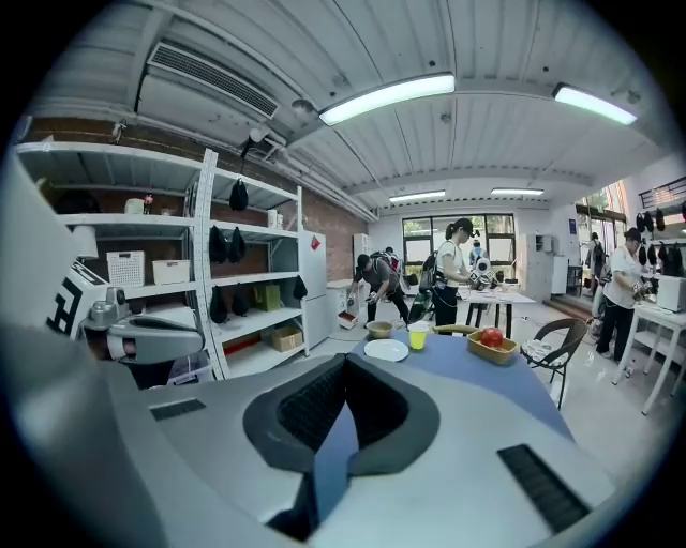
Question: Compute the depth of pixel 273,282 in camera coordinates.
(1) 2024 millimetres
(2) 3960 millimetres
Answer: 1

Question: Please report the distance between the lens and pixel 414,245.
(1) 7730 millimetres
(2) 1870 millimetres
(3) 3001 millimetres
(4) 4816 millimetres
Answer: 4

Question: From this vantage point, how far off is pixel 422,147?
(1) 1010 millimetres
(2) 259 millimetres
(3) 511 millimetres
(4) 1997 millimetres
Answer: 4

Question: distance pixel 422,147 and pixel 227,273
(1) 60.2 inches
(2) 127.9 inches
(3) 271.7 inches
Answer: 2

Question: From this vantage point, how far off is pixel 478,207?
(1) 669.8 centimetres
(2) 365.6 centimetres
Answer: 2

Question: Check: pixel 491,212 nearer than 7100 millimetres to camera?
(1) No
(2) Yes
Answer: 2

